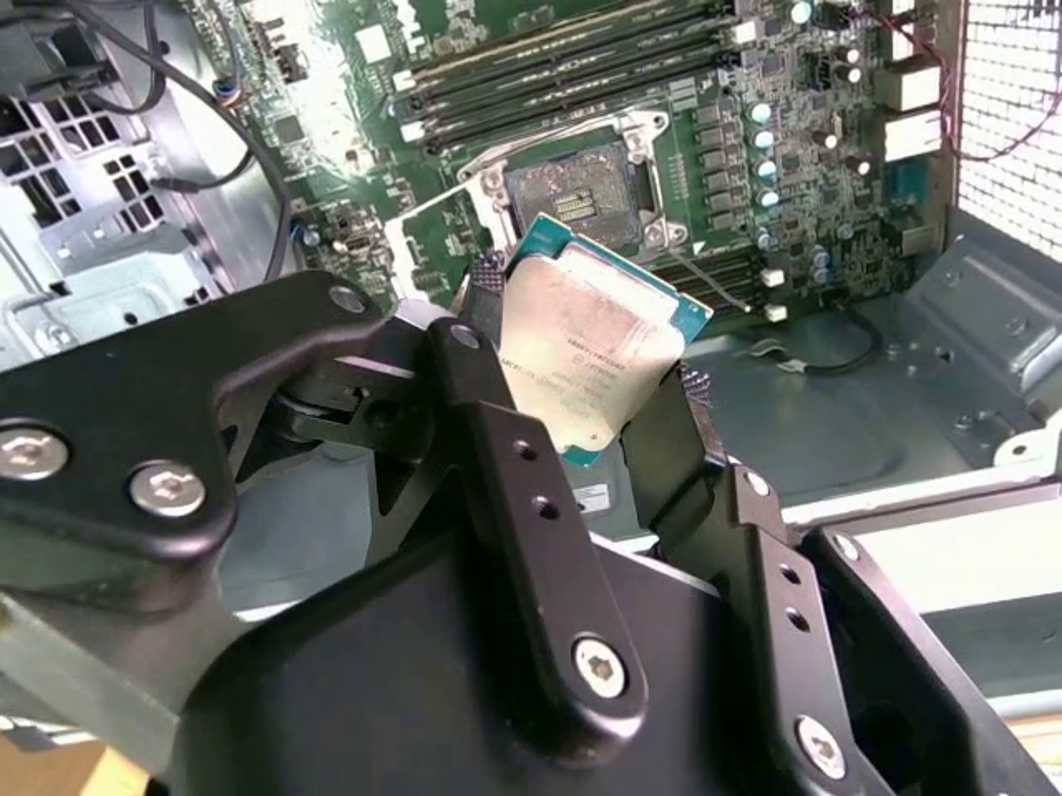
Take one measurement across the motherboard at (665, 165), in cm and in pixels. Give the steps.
Physical size ~ 30.5 cm
Edge pixels: (284, 165), (930, 165)
Size in pixels = 930 - 284 = 646 px
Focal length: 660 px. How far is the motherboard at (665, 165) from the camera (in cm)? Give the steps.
Distance = focal length * physical size / size in pixels = 660 * 30.5 / 646 = 31.2 cm
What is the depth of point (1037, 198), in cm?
23.2
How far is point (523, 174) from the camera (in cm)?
31.6
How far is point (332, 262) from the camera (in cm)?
34.7
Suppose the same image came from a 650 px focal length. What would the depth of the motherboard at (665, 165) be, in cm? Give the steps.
Distance = focal length * physical size / size in pixels = 650 * 30.5 / 646 = 30.7 cm
